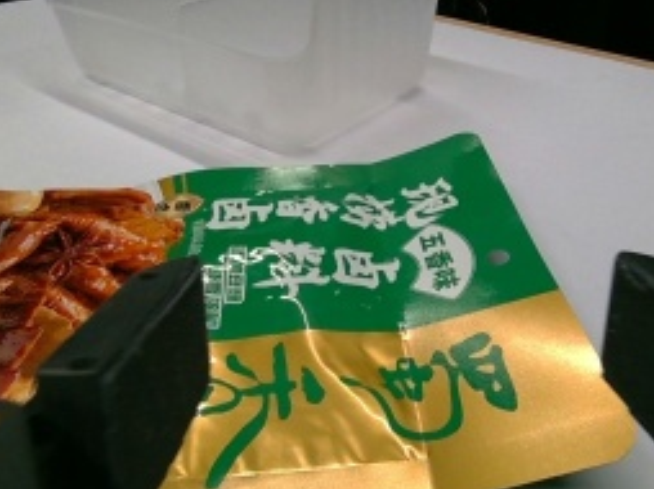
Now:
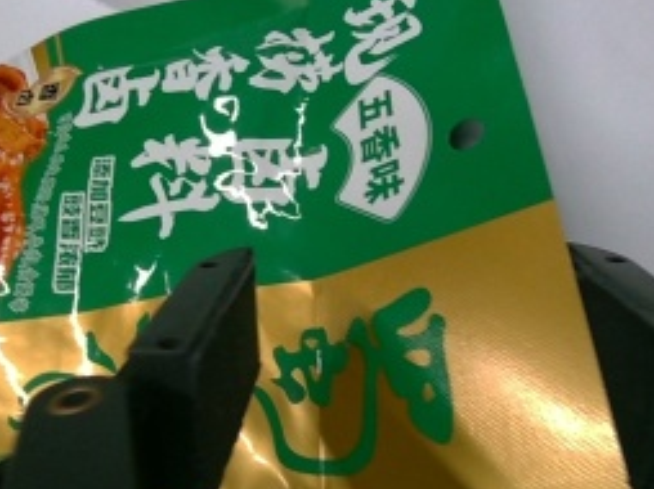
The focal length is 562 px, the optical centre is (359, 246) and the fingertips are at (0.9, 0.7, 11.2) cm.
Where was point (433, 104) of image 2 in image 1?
[473, 241]
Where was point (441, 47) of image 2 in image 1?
[473, 213]
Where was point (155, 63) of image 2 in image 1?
[267, 199]
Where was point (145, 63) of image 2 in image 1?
[257, 198]
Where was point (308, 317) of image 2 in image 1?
[402, 351]
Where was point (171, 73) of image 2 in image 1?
[282, 206]
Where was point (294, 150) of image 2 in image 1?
[376, 259]
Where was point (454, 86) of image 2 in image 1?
[485, 232]
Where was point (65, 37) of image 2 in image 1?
[189, 176]
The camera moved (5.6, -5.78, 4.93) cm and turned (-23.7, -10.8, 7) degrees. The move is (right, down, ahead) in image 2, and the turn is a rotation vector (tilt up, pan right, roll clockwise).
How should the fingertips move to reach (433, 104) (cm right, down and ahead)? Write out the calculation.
In image 1: (473, 241)
Lens distortion: small
Without the rotation = (473, 241) rotated by (23.7, 10.8, -7) degrees = (592, -40)
Disparity in x = 592 - 433 = 159 px
Pixels from centre = 592 - 359 = 233 px
Depth = (focal length * move right - pixels from centre * move ahead) / disparity = (562 * 5.6 - 233 * 4.93) / 159 = (3147.2 - 1148.69) / 159 = 1998.51 / 159 = 12.6 cm
Right of the camera = (x - centre x) * depth / focal length = (433 - 359) * 12.6 / 562 = 1.7 cm
Down from the camera = (y - centre y) * depth / focal length = (104 - 246) * 12.6 / 562 = -3.2 cm
Offset = (right, down, depth) - fingertips = (1.7, -3.2, 12.6) - (0.9, 0.7, 11.2) = (0.8, -3.9, 1.4) cm
Between the fingers? no
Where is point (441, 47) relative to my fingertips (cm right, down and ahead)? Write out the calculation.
In image 1: (473, 213)
Lens distortion: small
Without the rotation = (473, 213) rotated by (23.7, 10.8, -7) degrees = (592, -77)
Disparity in x = 592 - 441 = 151 px
Pixels from centre = 592 - 359 = 233 px
Depth = (focal length * move right - pixels from centre * move ahead) / disparity = (562 * 5.6 - 233 * 4.93) / 151 = (3147.2 - 1148.69) / 151 = 1998.51 / 151 = 13.2 cm
Right of the camera = (x - centre x) * depth / focal length = (441 - 359) * 13.2 / 562 = 1.9 cm
Down from the camera = (y - centre y) * depth / focal length = (47 - 246) * 13.2 / 562 = -4.7 cm
Offset = (right, down, depth) - fingertips = (1.9, -4.7, 13.2) - (0.9, 0.7, 11.2) = (1.0, -5.4, 2.0) cm
Between the fingers? no
